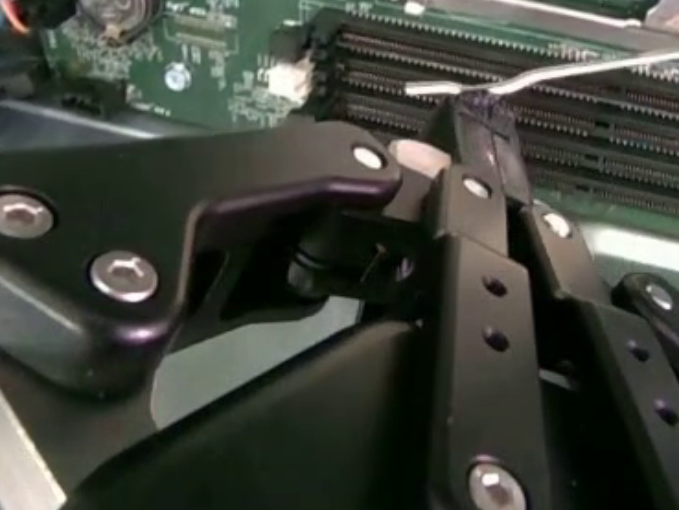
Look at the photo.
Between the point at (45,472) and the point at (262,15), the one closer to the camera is the point at (45,472).
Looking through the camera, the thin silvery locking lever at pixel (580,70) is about 16.3 cm away.
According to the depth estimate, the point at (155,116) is 22.3 cm from the camera.
